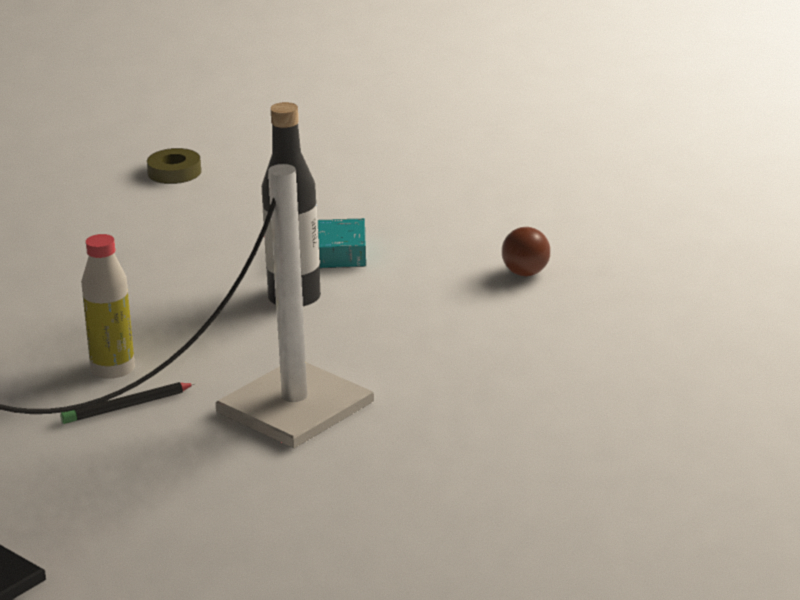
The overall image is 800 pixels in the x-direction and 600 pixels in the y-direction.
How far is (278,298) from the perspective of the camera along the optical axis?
2.226 meters

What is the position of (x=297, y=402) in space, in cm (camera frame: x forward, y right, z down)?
(227.7, -10.5, 10.5)

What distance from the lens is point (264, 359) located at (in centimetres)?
238.7

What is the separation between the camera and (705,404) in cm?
228.2

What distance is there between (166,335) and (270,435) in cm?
25.4

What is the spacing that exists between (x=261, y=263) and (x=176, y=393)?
1.013 ft

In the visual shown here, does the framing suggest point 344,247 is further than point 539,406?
Yes

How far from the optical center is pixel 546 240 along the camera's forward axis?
8.273 ft

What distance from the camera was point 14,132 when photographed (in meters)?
2.939

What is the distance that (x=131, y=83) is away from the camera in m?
3.078

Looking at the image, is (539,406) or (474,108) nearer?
(539,406)

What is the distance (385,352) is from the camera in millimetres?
2394

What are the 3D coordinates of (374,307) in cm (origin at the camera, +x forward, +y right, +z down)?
(248.5, -2.9, 0.8)

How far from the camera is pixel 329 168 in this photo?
2.814 metres

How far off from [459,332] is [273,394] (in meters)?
0.247

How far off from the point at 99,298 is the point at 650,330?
1.962ft

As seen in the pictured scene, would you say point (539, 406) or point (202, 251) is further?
point (202, 251)
